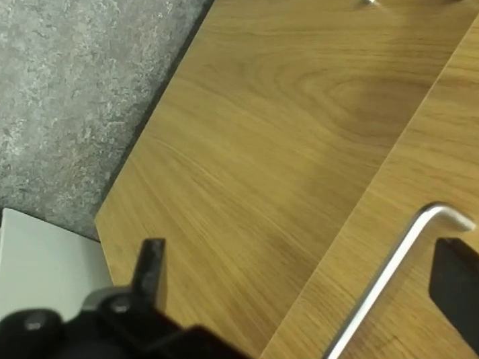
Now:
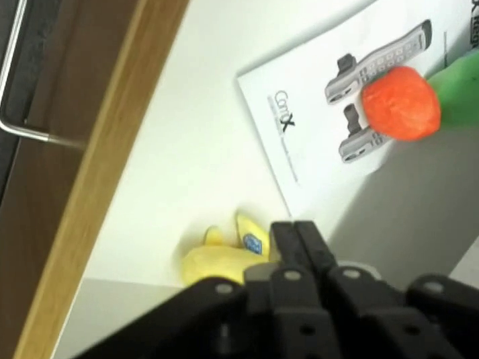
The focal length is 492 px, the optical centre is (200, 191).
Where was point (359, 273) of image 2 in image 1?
on the gripper
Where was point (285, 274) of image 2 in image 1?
on the gripper
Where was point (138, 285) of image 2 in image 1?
out of view
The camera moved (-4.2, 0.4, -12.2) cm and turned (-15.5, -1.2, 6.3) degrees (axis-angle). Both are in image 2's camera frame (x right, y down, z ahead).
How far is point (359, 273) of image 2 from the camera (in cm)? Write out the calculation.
Same point in image 1: it moves with the camera, so can't triangulate
Depth by eye: about 12.9 cm
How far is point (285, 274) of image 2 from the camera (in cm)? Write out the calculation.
Same point in image 1: it moves with the camera, so can't triangulate
Depth by eye: about 12.9 cm
